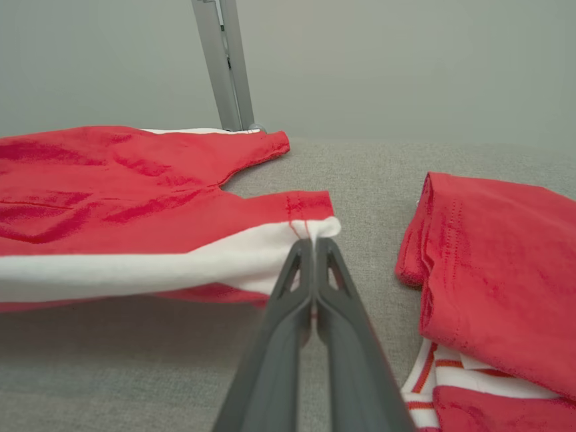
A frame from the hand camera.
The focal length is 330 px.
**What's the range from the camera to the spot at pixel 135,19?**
It's 0.601 meters away.

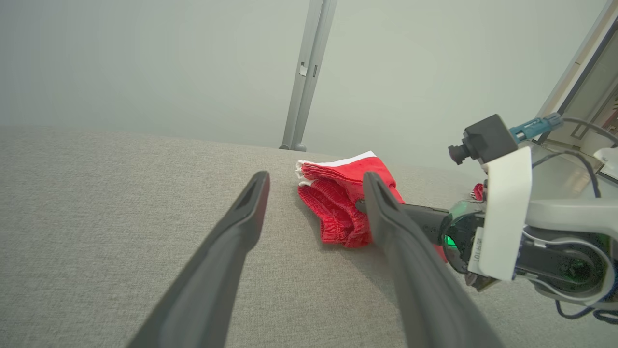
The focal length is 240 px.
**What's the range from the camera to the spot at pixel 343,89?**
It's 0.750 meters away.

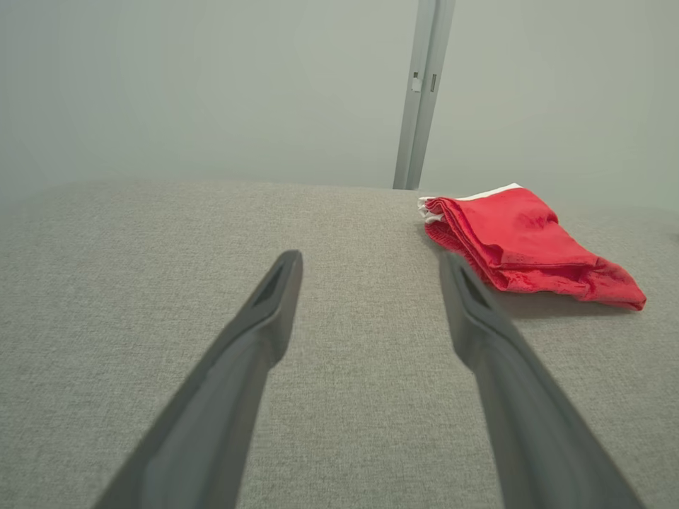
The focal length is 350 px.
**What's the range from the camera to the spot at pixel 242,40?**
It's 0.661 meters away.

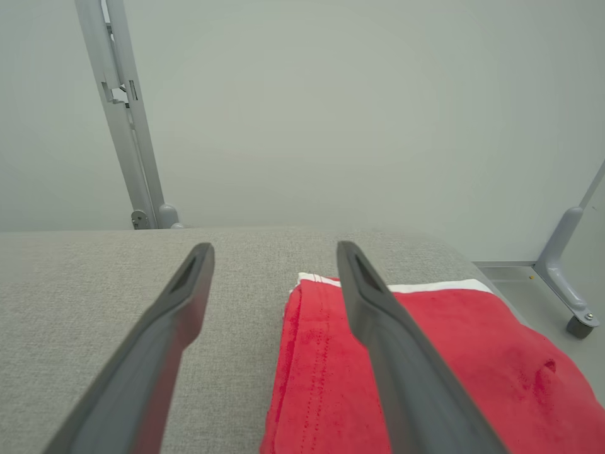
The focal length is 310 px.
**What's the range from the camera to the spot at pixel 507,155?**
It's 0.685 meters away.

